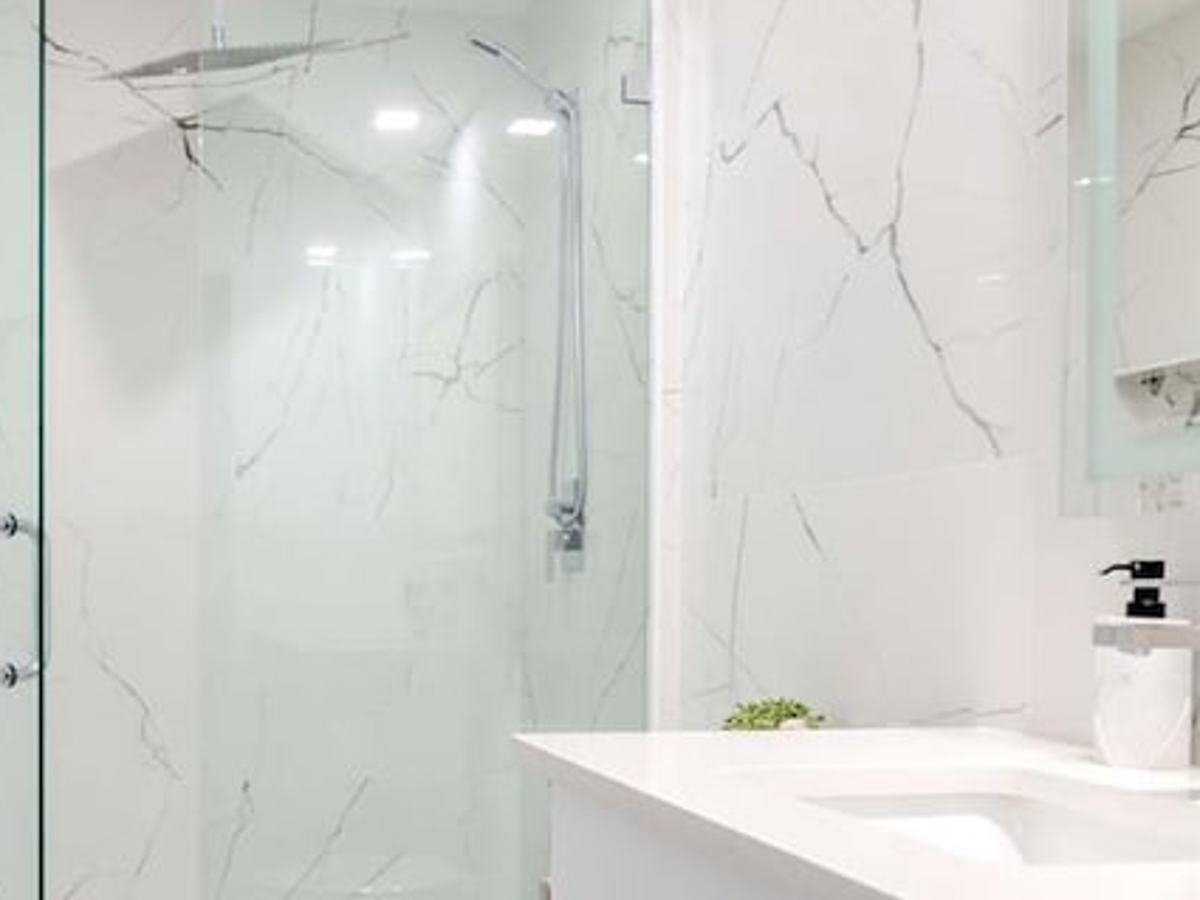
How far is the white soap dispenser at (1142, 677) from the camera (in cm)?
139.7
